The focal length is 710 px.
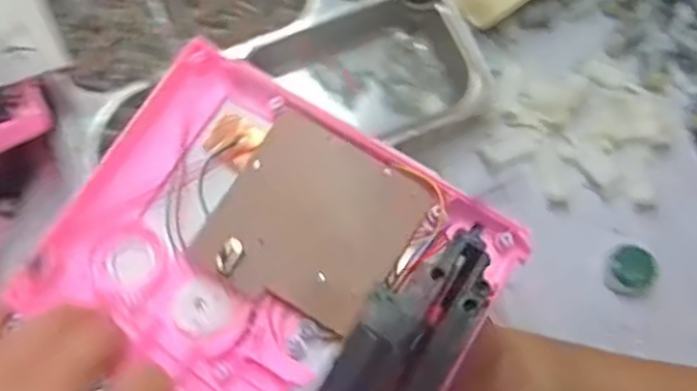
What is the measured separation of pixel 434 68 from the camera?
1.727ft

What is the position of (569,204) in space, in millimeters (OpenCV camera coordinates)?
(157, 6, 501)

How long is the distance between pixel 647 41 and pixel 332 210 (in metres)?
0.352

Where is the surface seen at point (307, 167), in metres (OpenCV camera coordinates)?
(-0.017, -0.012, 0.295)

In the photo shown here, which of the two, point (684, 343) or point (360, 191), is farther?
point (684, 343)

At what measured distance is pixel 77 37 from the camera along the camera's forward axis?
0.492 m

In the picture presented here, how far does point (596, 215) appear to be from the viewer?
19.65 inches

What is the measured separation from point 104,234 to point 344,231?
97mm

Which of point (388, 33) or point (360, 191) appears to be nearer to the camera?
point (360, 191)

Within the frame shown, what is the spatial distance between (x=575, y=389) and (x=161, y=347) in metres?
0.198

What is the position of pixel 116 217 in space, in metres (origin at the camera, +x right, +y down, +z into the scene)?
(-0.095, 0.009, 0.288)

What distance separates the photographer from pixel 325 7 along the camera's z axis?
0.513 meters

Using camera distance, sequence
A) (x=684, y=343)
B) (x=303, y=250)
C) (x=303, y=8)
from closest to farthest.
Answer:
(x=303, y=250)
(x=684, y=343)
(x=303, y=8)

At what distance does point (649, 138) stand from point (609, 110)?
3.5 centimetres

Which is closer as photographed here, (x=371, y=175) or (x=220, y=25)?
(x=371, y=175)

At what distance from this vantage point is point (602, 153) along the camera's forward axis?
0.509 meters

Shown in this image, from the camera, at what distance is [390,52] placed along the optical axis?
52.6 cm

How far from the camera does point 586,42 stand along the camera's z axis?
541 millimetres

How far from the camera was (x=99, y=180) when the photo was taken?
11.27 inches

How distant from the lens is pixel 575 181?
19.87 inches

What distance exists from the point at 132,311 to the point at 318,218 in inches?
3.25

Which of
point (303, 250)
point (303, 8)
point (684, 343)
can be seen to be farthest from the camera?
point (303, 8)

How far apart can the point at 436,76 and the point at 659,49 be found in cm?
16.7
